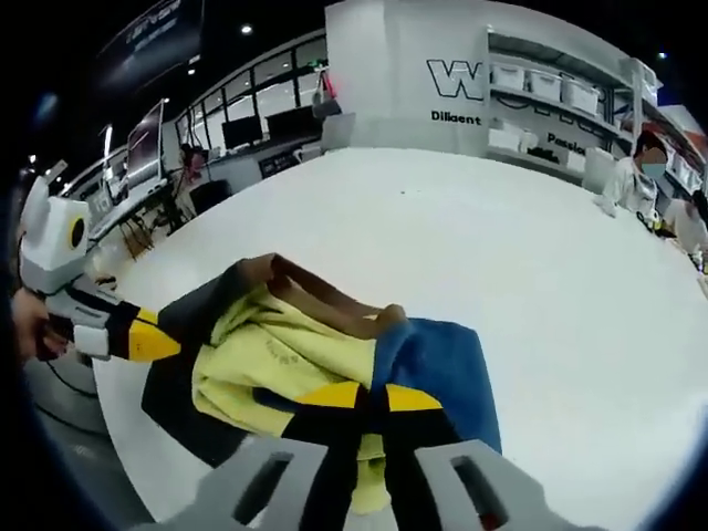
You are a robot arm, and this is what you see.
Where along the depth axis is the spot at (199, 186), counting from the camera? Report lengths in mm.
2019 mm
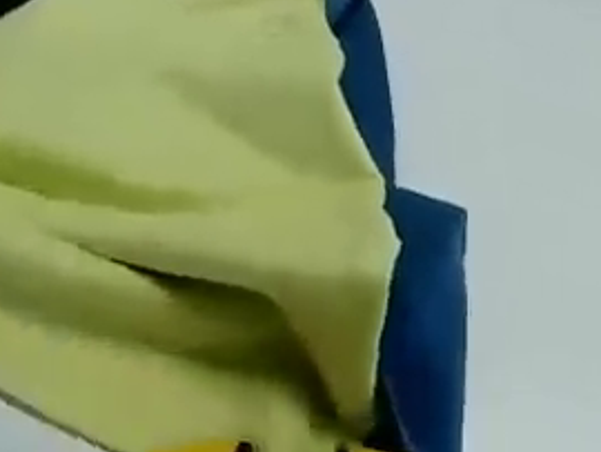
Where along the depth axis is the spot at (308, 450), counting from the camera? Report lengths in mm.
115 mm
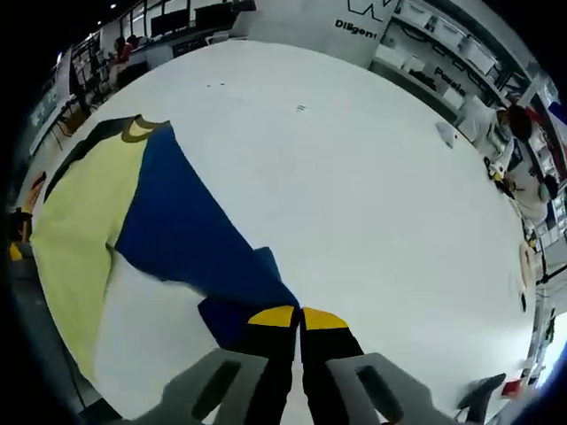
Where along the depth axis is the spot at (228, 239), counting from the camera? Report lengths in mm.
174 mm
